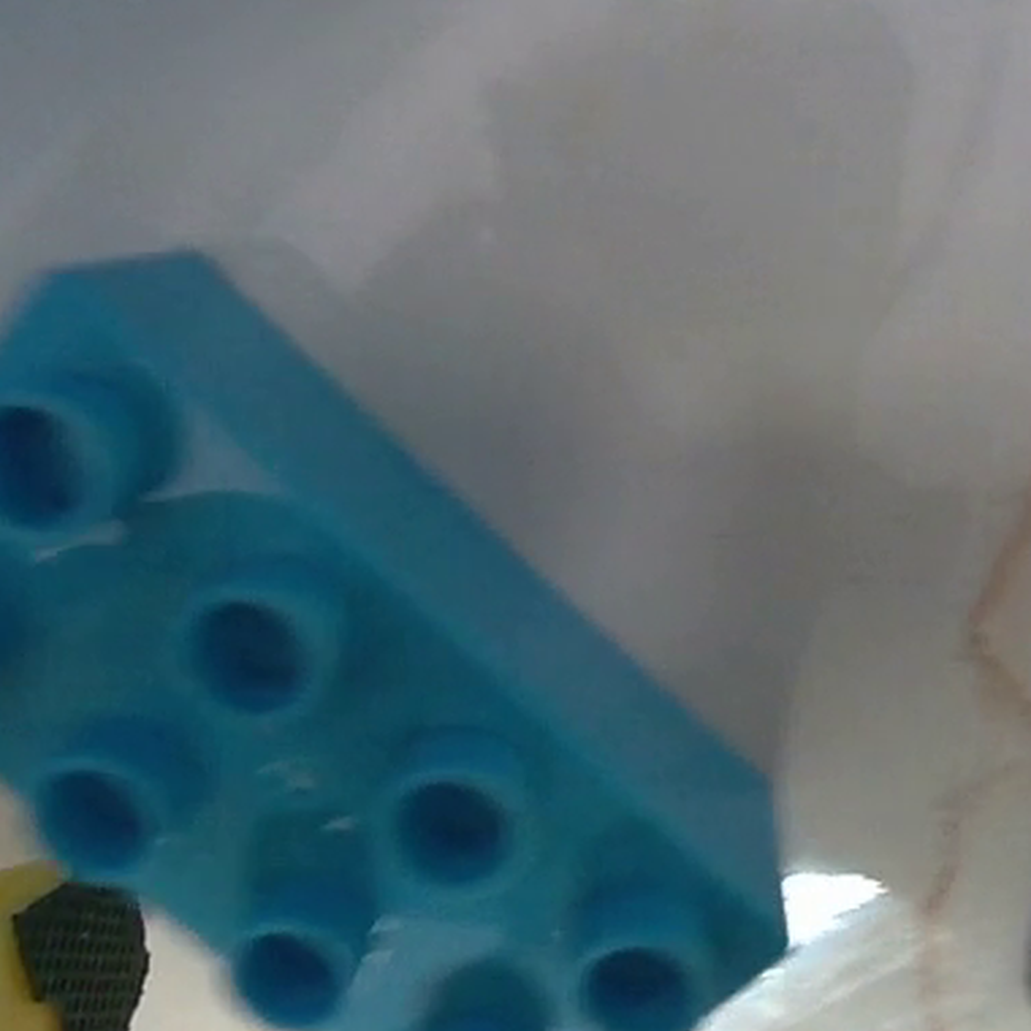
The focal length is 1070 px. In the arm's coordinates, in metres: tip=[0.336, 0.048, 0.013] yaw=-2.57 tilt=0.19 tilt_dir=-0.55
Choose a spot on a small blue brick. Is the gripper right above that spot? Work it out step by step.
Small blue brick: at (283, 704)
Going straight down, the gripper lands at: (609, 915)
Offset right in the picture ≈ -0.018 m
Offset up in the picture ≈ 0.031 m
Picture right, in the arm's axes = (cos(yaw), sin(yaw)) = (cos(-2.57), sin(-2.57)) = (-0.841, -0.541)
Picture up, in the arm's axes = (-sin(yaw), cos(yaw)) = (0.541, -0.841)
Move = offset right × picture right + offset up × picture up = -0.018 × (-0.841, -0.541) + 0.031 × (0.541, -0.841) = (0.032, -0.016) m
Target = tip + move = (0.336, 0.048) + (0.032, -0.016) = (0.368, 0.032) m
Distance to move = √(0.032² + (-0.016)²) = 0.036 m
Lined up (within 0.02 m)? 0.036 ≥ 0.02, so no
